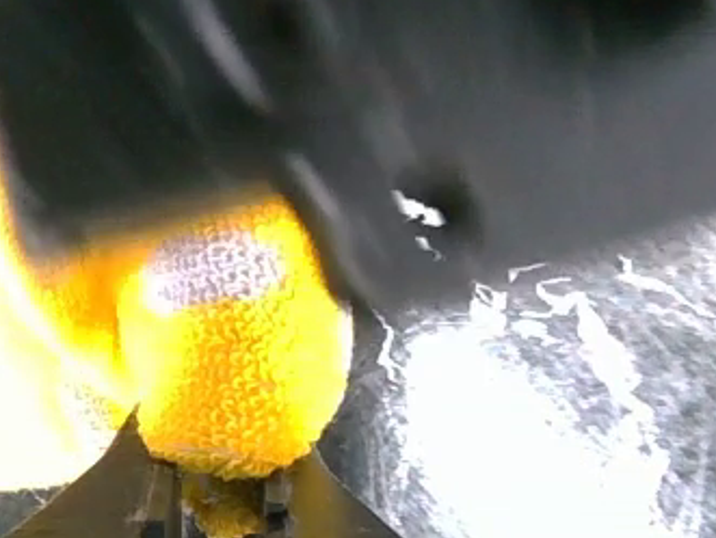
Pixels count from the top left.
(1) I'm wondering how far pixel (671,407) is from pixel (182,353). (Unit: inches) Round it. Reply in plain English.
Solution: Roughly 4 inches.
(2) Need depth of pixel (286,396) from the camera. (Unit: inches) Round it. Reply in plain English.
Solution: It's about 4 inches away.
(3) Would you say pixel (273,288) is behind pixel (418,335), depth-wise, from the camera's view?
Solution: no
(4) Of the two, pixel (671,407) and pixel (182,353), which is closest to the camera? Reply in plain English.
Solution: Pixel (182,353) is in front.
